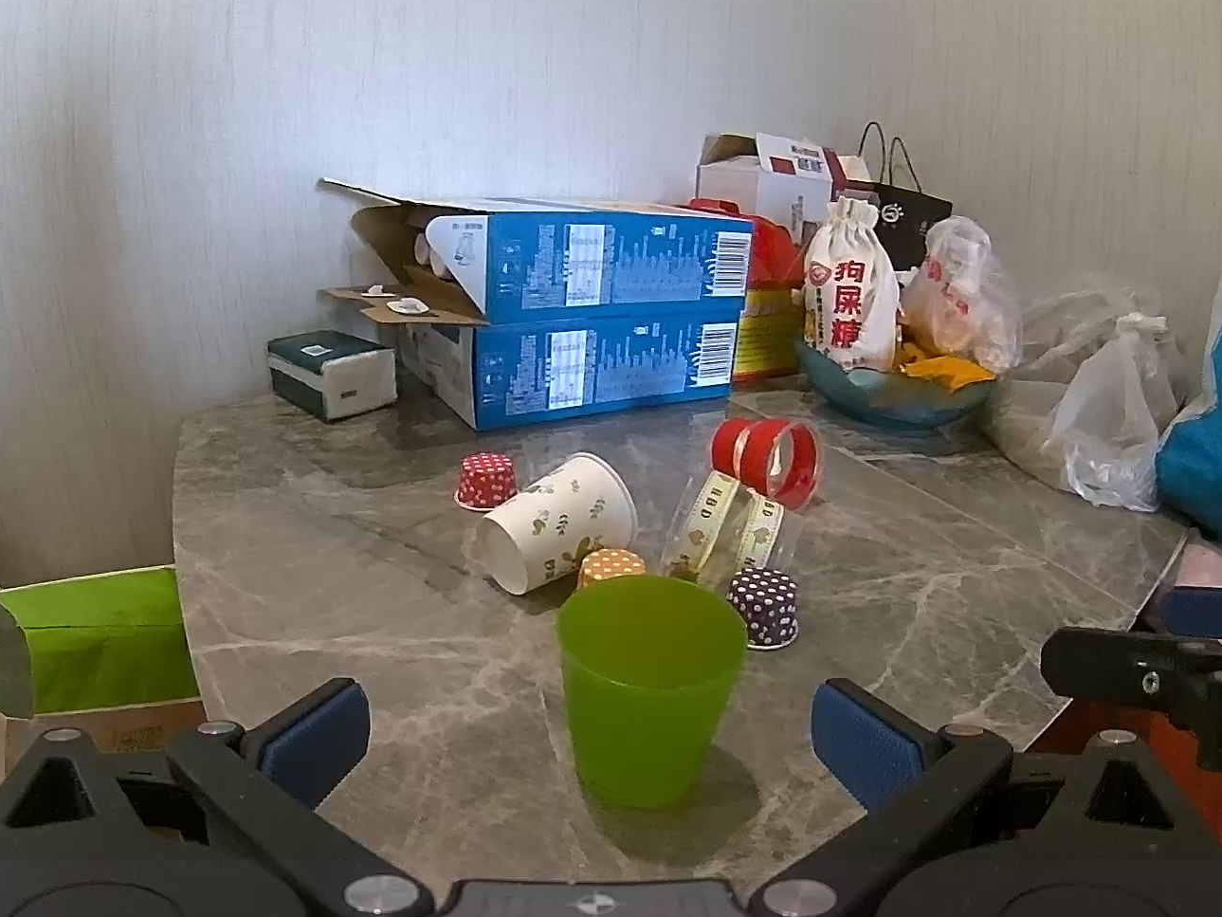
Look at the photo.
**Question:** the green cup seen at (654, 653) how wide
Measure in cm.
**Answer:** About 6.4 centimetres.

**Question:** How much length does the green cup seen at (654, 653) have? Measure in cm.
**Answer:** Somewhere around 9.9 centimetres.

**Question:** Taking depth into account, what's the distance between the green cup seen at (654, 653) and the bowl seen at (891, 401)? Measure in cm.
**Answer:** It comes to 50.6 centimetres.

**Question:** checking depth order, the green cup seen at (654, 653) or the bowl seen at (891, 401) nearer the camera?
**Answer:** Looks like the green cup.

